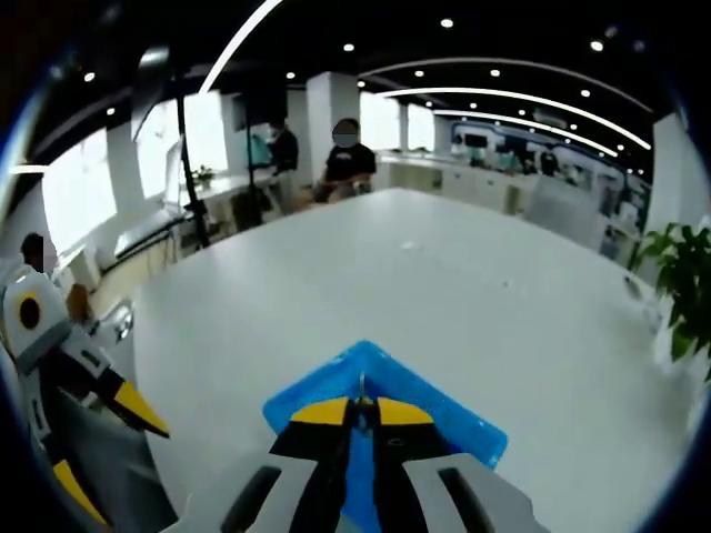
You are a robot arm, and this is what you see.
**Quick one: the container at x=456, y=428 or point x=512, y=379, which is farther out from the camera?**
point x=512, y=379

**I need to know: is point x=221, y=320 nearer the camera than point x=513, y=341 is?**
no

**Based on this photo, what's the distance between point x=513, y=341 and the container at x=456, y=428?**
18.2 cm

